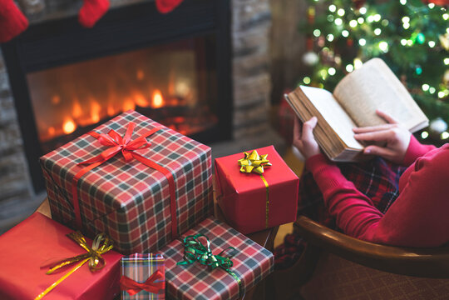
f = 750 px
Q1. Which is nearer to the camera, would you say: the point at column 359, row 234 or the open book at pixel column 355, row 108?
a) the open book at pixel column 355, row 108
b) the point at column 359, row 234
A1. b

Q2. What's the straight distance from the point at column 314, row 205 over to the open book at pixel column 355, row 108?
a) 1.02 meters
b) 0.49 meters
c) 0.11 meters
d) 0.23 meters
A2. d

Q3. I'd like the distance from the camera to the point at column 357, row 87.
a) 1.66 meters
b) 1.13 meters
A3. a

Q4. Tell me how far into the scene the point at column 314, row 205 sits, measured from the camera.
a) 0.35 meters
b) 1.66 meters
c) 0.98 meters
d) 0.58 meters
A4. b

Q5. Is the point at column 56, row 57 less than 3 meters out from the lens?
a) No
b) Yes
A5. b

